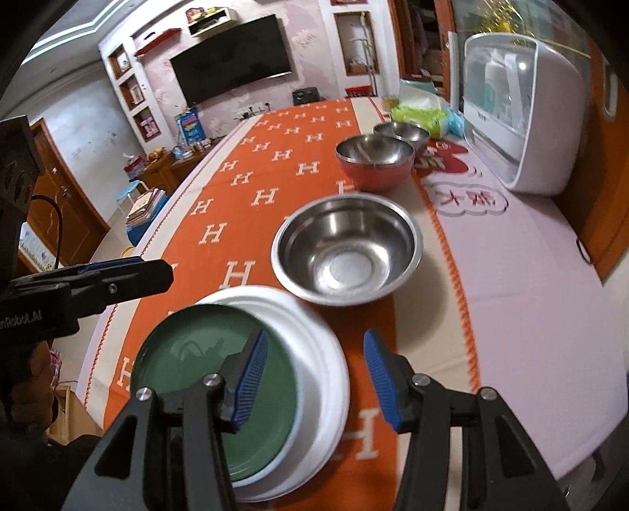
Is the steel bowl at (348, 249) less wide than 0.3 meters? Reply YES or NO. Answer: YES.
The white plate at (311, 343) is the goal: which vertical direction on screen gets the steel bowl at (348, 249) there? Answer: down
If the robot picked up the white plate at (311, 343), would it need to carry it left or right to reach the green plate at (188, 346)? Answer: left
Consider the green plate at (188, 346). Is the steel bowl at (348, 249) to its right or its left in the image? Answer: right
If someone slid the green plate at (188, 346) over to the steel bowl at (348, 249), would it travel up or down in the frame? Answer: up
